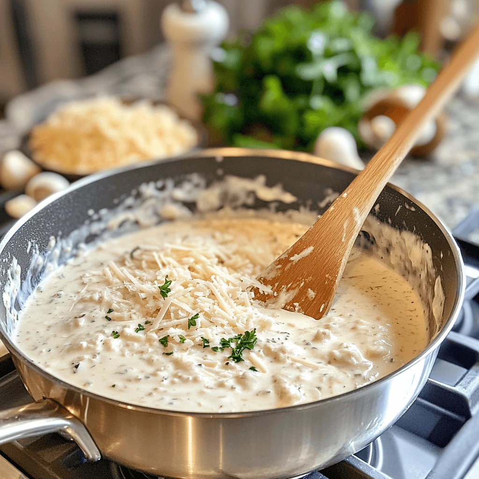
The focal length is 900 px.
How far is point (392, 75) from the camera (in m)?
0.860
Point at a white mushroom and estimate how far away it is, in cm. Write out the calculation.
Pixel: (338, 147)
Edge pixels: (319, 135), (363, 163)
Span in pixels = √((363 - 319)² + (163 - 135)²) = 52 px
Real span ≈ 4.4 cm
Distance from the camera = focal length · real span / span in pixels = 900 · 4.4 / 52 = 76.2 cm
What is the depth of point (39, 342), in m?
0.548
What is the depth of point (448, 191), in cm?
77.2
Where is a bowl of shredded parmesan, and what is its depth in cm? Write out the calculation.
Pixel: (110, 135)
Edge pixels: (23, 142), (201, 127)
Span in pixels = √((201 - 23)² + (142 - 127)²) = 179 px
Real span ≈ 15.8 cm
Distance from the camera = focal length · real span / span in pixels = 900 · 15.8 / 179 = 79.4 cm
